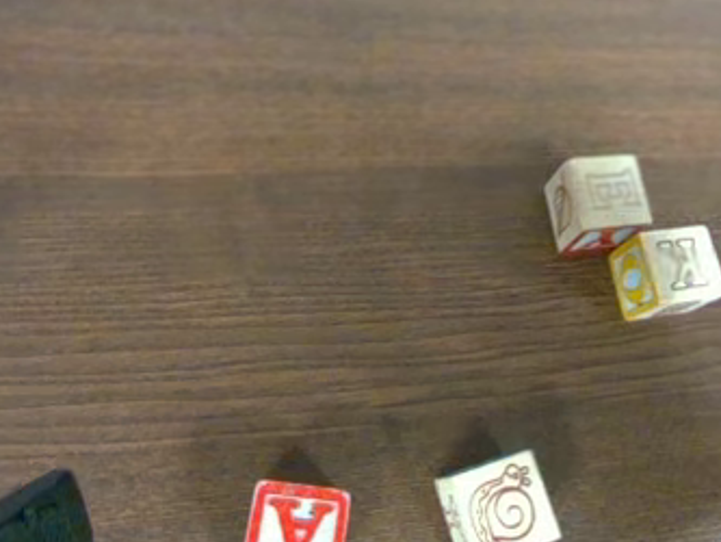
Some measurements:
Work out how far pixel (224, 66) is from the camera's viewpoint. Tell me briefly. -> Approximately 30 cm.
Work out how far pixel (475, 100) is from the camera's viewpoint. Tell me briefly. -> Approximately 31 cm.
Work out how far pixel (126, 1) is from the camera's viewpoint. Tell me briefly. -> Approximately 31 cm.
Work out how far pixel (384, 178) is from the camera's viewpoint. Tell me briefly. -> Approximately 30 cm.
Work out how far pixel (663, 530) is from the camera's viewpoint. Tell me briefly. -> Approximately 26 cm.
Work out how far pixel (1, 235) is from the camera's viewpoint. Tell me briefly. -> Approximately 27 cm.
